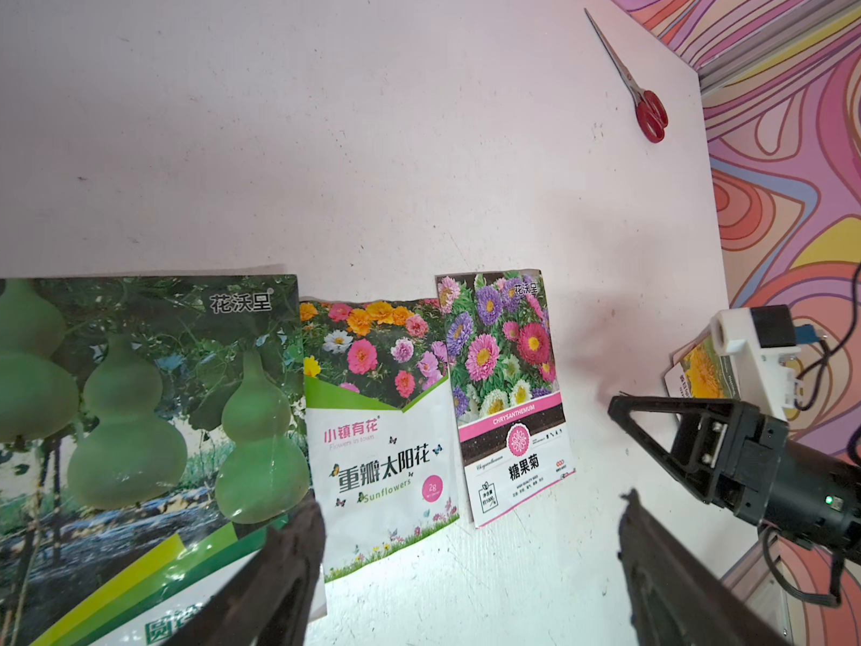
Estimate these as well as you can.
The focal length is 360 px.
Question: Is the green gourd packet located at <133, 403> sitting left or right of the fingertips?
Answer: Left.

Question: Along the gripper's forward direction, how far do the fingertips have left to the green gourd packet located at <133, 403>? Report lengths in mm. A rough figure will do.
Answer: 67 millimeters.

